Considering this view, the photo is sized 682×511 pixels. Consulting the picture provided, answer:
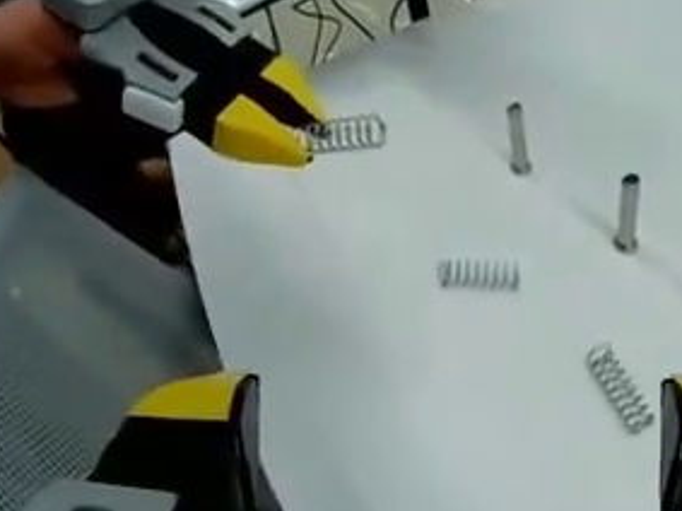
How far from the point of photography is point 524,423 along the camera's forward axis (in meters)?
0.244

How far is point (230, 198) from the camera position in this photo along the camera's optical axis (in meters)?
0.468

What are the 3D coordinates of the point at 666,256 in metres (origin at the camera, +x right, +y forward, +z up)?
(0.201, 0.274, -0.008)

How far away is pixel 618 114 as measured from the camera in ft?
1.248

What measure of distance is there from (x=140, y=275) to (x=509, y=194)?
28.4cm

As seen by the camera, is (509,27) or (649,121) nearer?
(649,121)

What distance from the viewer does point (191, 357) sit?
0.357m

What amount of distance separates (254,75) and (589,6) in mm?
522

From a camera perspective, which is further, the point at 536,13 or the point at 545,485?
the point at 536,13

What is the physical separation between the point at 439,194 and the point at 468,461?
211 mm

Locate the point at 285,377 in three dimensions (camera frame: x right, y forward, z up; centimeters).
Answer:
(-3.6, 31.4, -7.6)

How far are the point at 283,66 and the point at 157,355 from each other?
0.700 feet

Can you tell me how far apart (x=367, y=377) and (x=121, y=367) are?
0.160 metres

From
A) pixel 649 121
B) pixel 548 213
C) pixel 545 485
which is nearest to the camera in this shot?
pixel 545 485

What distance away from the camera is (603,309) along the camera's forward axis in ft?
0.880

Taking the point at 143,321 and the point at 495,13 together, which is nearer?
the point at 143,321

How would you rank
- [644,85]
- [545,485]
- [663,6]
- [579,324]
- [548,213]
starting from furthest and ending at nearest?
[663,6]
[644,85]
[548,213]
[579,324]
[545,485]

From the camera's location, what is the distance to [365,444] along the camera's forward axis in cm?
26.6

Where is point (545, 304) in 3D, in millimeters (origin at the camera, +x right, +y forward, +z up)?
(119, 286, -32)

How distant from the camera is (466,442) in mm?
248

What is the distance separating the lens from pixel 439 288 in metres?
0.324

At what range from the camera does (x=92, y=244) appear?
1.123ft

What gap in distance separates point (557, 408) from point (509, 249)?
4.72 inches
